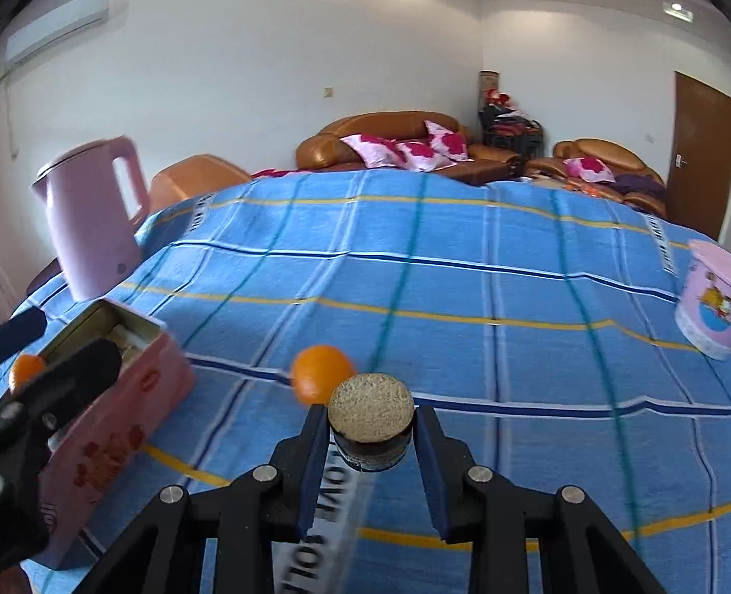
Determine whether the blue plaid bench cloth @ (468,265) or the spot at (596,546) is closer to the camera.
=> spot at (596,546)
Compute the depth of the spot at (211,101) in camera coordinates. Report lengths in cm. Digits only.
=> 177.3
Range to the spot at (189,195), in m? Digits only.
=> 0.986
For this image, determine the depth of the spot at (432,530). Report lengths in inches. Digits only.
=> 4.2
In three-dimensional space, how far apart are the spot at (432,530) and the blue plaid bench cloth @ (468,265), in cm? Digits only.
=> 23.2
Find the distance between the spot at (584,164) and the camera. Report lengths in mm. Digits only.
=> 2386
